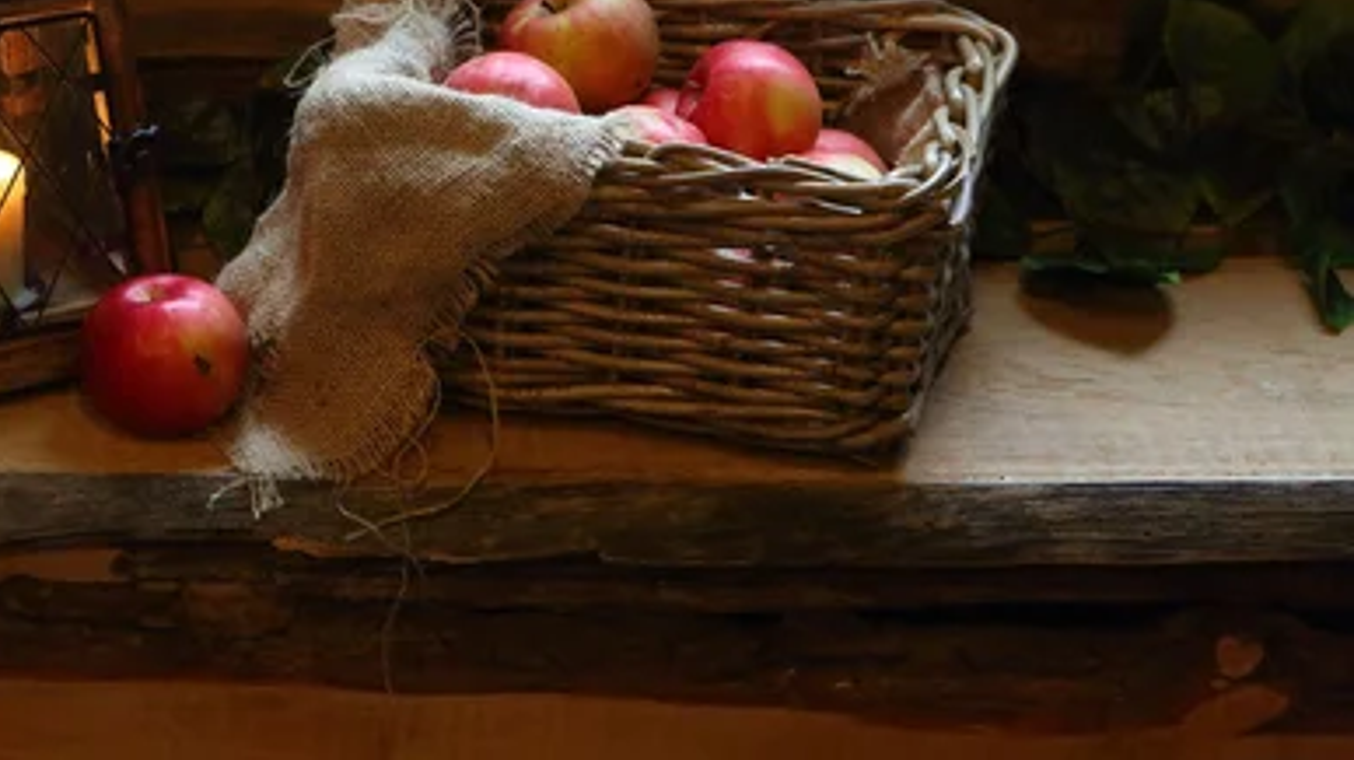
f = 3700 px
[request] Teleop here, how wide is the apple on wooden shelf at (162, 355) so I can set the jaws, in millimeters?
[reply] I'd put it at 76 mm.
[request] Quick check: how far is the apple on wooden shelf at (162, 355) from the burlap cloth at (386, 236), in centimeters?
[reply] 11.7 cm
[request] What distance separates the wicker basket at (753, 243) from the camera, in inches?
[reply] Approximately 65.6 in.
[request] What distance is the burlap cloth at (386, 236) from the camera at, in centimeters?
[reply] Estimated at 170.0 cm.
